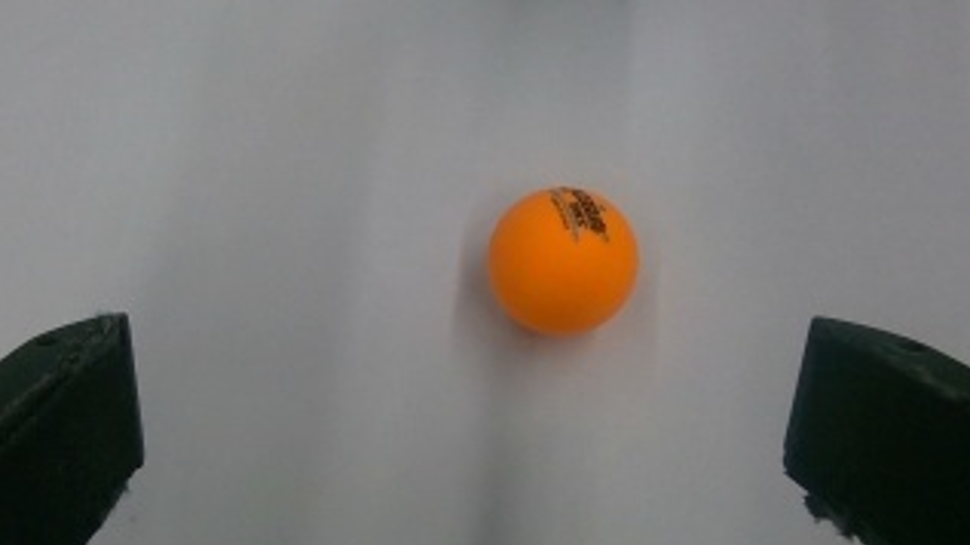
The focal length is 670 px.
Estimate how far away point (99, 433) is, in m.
0.074
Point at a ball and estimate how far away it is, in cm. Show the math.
Position in the image: (561, 258)
Edge pixels: (488, 261), (637, 261)
Size in pixels = 637 - 488 = 149 px
True size ≈ 3.8 cm
Depth = focal length · true size / size in pixels = 670 · 3.8 / 149 = 17.1 cm
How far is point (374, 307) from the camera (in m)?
0.210
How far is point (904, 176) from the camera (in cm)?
19.8
